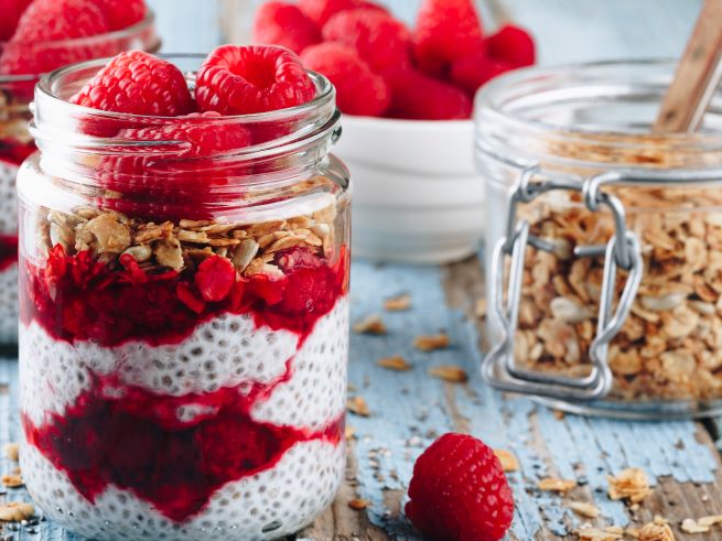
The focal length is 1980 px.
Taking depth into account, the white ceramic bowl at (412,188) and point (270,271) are 177 mm apart.
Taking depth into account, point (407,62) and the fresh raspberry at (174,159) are 191 mm apart.
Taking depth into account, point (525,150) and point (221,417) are 123 mm apart.
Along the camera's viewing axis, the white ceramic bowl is 546 mm out.
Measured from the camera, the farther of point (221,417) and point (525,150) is point (525,150).
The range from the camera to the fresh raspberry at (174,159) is 368 mm.
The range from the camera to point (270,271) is 375 mm.
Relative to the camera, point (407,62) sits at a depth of 548 mm.
